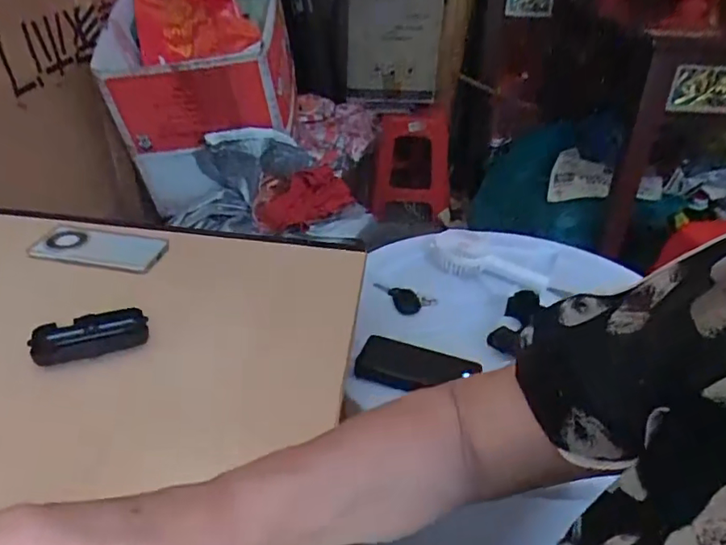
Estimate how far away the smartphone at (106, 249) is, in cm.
75.5
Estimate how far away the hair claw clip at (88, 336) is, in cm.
60.2
